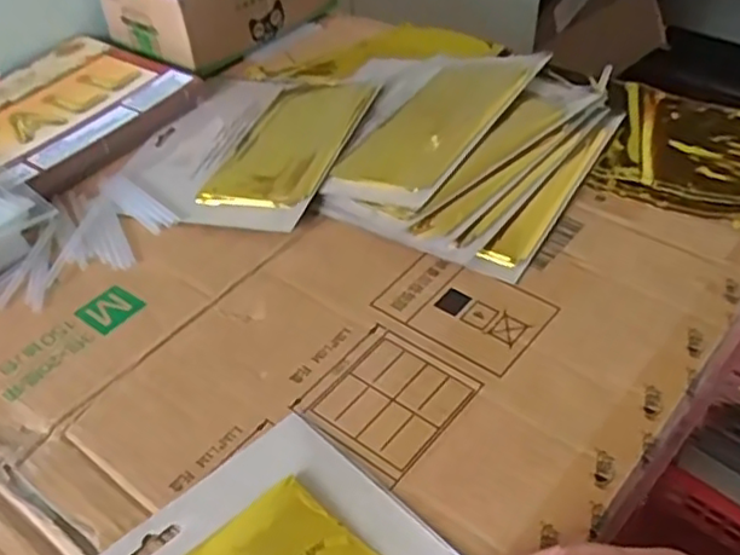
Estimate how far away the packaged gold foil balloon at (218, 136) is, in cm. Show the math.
Opposite edges: (137, 185), (318, 186)
Real size ≈ 13.5 cm
Size in pixels = sqrt((318 - 137)^2 + (186 - 185)^2) = 181 px
Focal length ≈ 740 px
Depth = focal length * real size / size in pixels = 740 * 13.5 / 181 = 55.2 cm
